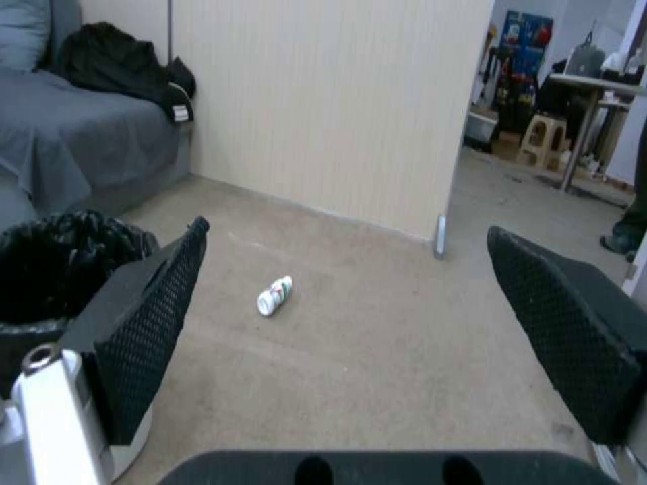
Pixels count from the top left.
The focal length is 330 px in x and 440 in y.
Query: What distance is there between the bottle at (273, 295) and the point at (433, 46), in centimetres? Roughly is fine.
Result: 98 centimetres.
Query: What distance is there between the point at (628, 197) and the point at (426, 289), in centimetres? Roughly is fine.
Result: 357 centimetres.
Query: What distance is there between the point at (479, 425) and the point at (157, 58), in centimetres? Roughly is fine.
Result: 163 centimetres.
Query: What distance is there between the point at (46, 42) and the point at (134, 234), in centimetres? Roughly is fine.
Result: 130 centimetres.
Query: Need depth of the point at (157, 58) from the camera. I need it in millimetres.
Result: 1495 millimetres.
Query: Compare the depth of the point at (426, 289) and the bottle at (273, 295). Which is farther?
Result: The point at (426, 289).
